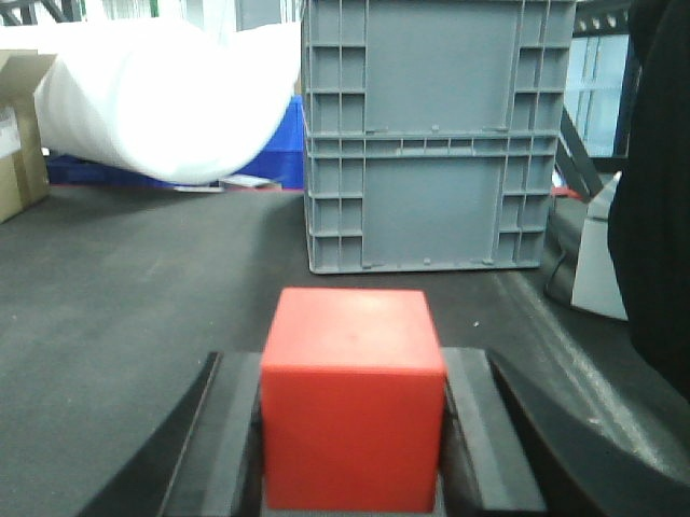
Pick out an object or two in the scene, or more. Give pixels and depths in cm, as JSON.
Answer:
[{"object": "block", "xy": [353, 399], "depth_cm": 9.3}]

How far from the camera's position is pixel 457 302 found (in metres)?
0.791

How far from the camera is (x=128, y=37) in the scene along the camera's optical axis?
3.793 ft

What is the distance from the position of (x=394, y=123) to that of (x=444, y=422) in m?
0.747

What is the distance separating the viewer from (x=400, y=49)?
0.776 metres

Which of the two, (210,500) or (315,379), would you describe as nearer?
(210,500)

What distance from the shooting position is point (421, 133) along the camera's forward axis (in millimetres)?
816

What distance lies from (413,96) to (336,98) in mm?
115

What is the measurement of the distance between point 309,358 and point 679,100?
45.7 centimetres

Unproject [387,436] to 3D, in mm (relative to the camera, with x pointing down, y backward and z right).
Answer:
(36, -97, 8)

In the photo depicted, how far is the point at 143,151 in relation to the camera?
1187mm

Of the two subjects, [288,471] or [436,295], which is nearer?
[288,471]

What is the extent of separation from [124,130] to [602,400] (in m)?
1.021

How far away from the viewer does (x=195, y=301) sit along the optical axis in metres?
0.790

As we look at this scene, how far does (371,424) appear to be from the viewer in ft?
0.313

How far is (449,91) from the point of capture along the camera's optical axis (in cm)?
80.2

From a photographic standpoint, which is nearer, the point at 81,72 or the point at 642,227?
the point at 642,227

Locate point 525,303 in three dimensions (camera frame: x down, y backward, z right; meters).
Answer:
(0.092, -0.785, 0.266)
